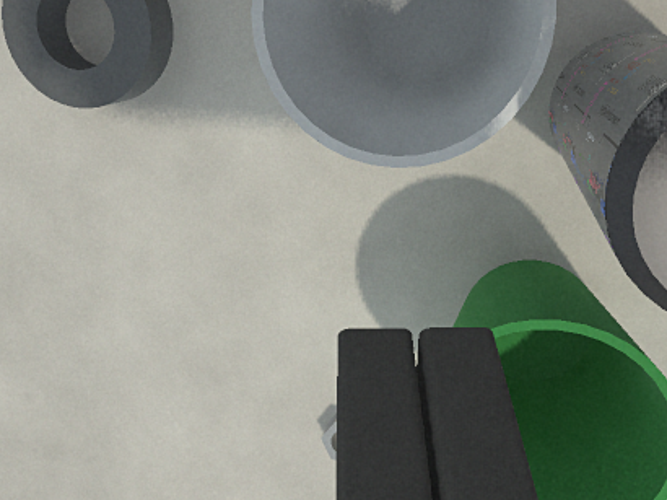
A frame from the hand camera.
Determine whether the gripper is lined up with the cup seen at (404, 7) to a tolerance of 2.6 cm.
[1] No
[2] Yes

2

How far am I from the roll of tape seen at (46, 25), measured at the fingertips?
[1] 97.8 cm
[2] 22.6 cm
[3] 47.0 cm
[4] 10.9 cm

2

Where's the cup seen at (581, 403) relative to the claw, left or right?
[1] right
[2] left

1

